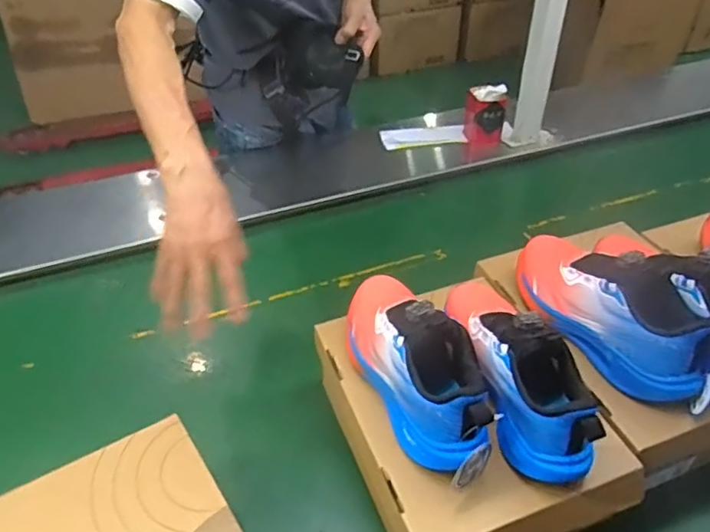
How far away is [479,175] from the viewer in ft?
4.012

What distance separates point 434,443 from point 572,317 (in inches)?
9.28

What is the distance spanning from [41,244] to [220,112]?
1.413 ft

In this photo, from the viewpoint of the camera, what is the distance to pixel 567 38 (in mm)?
2582

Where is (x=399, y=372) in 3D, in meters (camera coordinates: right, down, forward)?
(0.043, 0.102, 0.552)

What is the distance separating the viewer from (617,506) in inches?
22.34

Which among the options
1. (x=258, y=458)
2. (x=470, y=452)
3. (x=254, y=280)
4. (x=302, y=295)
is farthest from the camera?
(x=254, y=280)

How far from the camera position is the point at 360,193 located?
112.3 cm

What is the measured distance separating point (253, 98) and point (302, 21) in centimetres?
20.6

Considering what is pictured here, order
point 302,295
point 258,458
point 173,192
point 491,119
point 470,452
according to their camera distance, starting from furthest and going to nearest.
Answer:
point 491,119, point 302,295, point 258,458, point 173,192, point 470,452

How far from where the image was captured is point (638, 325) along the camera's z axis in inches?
22.71

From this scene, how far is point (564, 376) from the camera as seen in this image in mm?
567

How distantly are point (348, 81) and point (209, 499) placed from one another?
0.726 m

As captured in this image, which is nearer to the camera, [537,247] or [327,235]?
[537,247]

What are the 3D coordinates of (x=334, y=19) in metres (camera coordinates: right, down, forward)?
(-0.038, -0.464, 1.081)

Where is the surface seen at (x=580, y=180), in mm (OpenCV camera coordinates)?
(481, -182, 1223)

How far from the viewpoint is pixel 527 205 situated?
1213mm

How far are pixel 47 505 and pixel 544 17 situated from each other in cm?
103.5

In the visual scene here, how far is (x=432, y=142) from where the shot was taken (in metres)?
1.227

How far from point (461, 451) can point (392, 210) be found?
68.8cm

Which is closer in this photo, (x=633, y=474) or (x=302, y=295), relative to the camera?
(x=633, y=474)

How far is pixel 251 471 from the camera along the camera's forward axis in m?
0.684

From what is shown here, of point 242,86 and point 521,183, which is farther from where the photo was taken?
point 521,183
